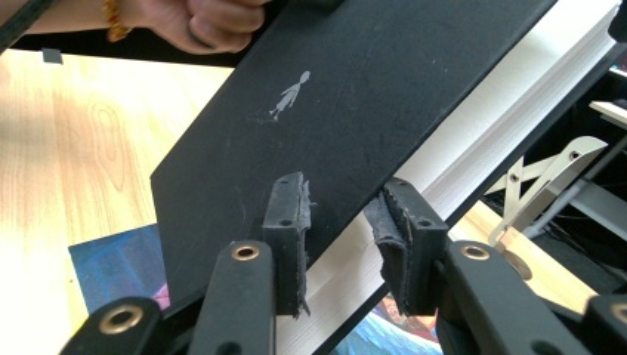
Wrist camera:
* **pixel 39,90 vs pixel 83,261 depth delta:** 21cm
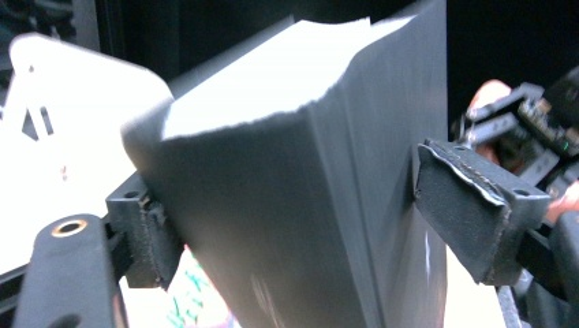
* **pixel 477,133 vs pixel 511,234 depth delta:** 15cm
